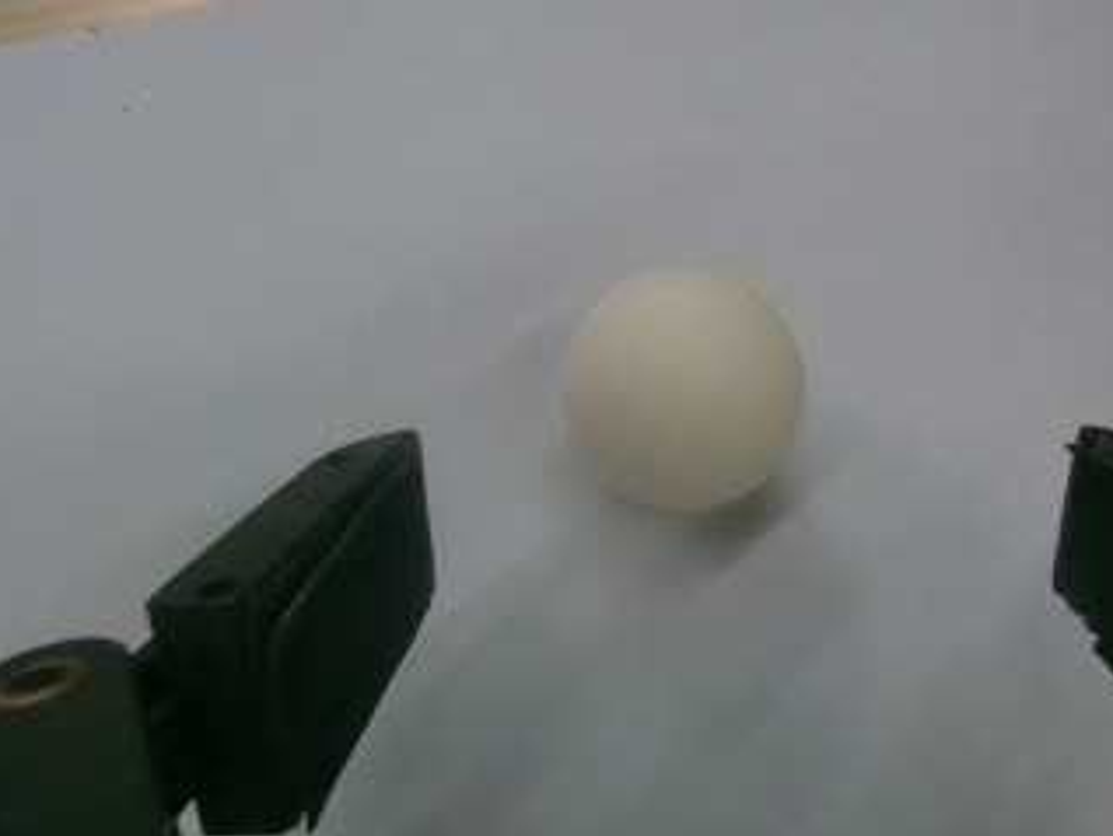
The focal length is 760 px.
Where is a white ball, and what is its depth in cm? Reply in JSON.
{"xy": [680, 386], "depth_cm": 10.9}
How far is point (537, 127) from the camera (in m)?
0.190
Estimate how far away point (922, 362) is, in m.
0.163
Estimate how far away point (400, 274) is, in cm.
15.7
